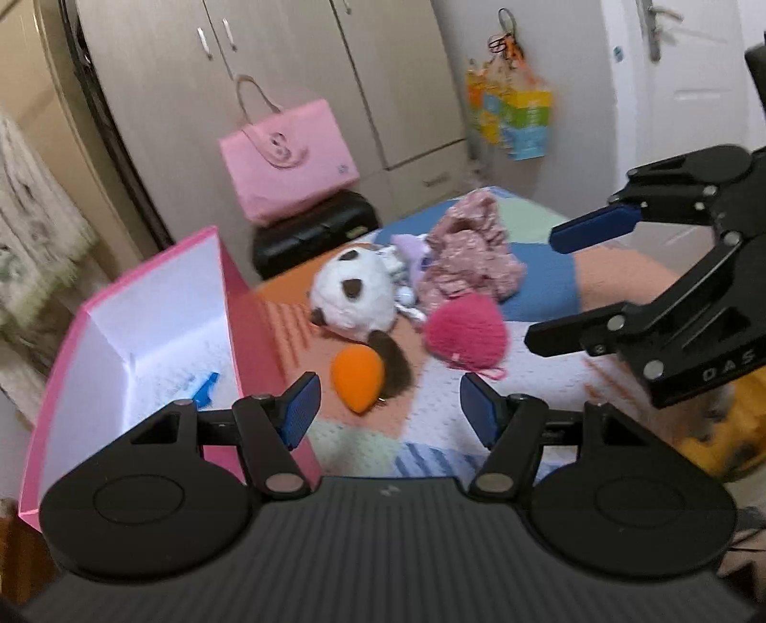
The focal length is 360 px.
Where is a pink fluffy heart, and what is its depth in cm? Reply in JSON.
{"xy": [467, 333], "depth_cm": 25.3}
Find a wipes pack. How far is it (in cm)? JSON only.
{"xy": [205, 387], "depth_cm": 25.8}
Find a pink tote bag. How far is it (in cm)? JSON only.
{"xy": [287, 154], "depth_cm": 85.4}
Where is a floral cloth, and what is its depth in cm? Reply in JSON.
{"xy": [469, 254], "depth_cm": 26.5}
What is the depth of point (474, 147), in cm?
120.6
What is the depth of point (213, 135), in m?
0.830
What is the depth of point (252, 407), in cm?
9.8
